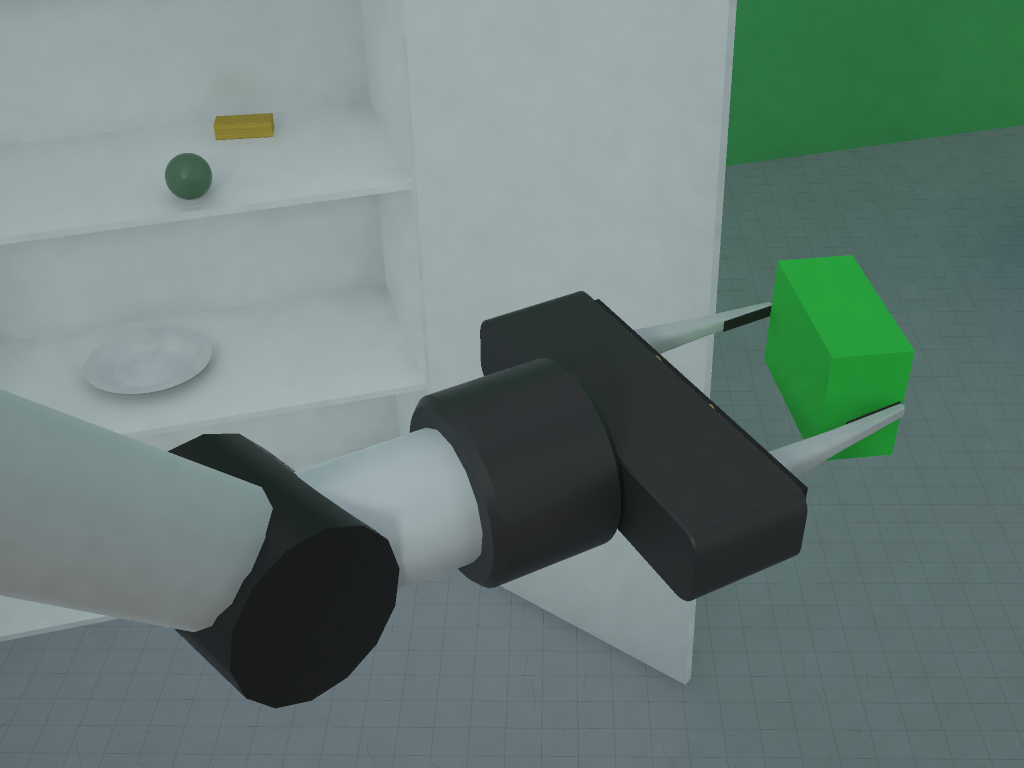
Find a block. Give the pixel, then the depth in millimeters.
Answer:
(835, 350), 478 millimeters

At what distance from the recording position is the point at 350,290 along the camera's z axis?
2.04 meters

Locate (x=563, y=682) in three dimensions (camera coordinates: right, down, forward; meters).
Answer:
(0.069, 0.398, 1.753)

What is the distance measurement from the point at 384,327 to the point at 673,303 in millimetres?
605

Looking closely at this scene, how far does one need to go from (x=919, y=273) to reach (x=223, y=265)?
145.4 cm

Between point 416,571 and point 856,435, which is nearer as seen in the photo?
point 416,571

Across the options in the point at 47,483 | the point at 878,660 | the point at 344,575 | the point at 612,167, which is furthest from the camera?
the point at 878,660

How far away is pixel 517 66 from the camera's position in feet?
4.77

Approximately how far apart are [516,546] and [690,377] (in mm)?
1083

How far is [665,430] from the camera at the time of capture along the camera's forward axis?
1.495ft

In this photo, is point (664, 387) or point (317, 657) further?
point (664, 387)

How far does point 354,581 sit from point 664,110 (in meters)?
1.02

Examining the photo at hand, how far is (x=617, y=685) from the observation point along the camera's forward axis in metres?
1.75

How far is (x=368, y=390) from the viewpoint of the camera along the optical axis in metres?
1.80

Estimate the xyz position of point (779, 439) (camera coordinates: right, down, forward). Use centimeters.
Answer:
(44.9, 9.3, 220.7)

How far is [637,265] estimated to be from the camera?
146.9cm

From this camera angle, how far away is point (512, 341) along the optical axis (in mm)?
499

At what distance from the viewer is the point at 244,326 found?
6.405 ft
